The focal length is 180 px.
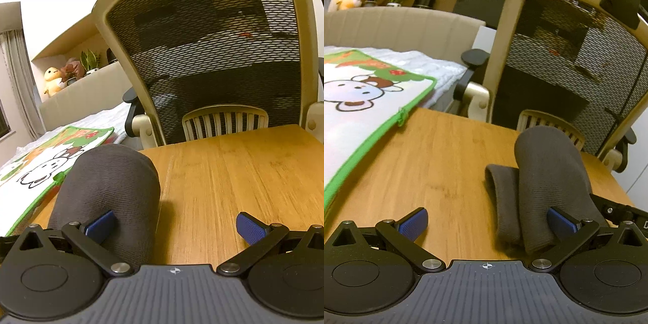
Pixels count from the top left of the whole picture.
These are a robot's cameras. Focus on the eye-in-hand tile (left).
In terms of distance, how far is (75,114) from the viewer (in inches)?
56.83

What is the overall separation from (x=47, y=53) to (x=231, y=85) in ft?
6.702

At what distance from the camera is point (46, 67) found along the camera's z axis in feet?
5.166

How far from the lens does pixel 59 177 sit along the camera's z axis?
339mm

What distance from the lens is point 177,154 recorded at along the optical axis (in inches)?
12.85

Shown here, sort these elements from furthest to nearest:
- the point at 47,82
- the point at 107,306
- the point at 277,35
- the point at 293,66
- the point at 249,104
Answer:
the point at 47,82 > the point at 249,104 > the point at 293,66 > the point at 277,35 > the point at 107,306

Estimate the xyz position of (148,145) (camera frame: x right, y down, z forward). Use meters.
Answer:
(-0.035, -0.044, 0.484)

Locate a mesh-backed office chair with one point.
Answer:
[213,74]

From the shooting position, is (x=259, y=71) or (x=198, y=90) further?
(x=198, y=90)

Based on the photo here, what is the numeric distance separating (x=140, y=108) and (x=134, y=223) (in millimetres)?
441

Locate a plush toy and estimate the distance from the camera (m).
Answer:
(53, 81), 1.535 m

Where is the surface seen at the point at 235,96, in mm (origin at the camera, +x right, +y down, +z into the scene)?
(149, -136, 343)

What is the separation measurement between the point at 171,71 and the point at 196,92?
0.239 ft

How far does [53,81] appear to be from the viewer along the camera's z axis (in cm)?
153.5

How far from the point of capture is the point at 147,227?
134 millimetres

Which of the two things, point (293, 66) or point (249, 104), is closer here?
point (293, 66)

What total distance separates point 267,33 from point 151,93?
0.303m

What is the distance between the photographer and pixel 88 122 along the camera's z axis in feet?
3.438

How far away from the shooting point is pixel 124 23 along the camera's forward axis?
1.032 ft
